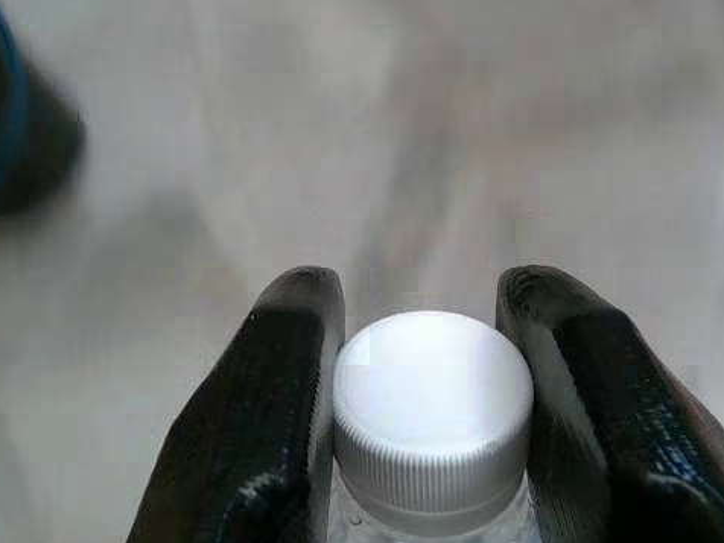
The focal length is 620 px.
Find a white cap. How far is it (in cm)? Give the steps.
Location: (432, 396)
Edge pixels: (432, 312), (432, 536)
Apparent size = 536 - 312 = 224 px
True size ≈ 3.0 cm
Distance = focal length × true size / apparent size = 620 × 3.0 / 224 = 8.3 cm
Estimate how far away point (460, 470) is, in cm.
7.4
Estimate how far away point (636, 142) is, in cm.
79.6
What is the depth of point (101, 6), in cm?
96.0
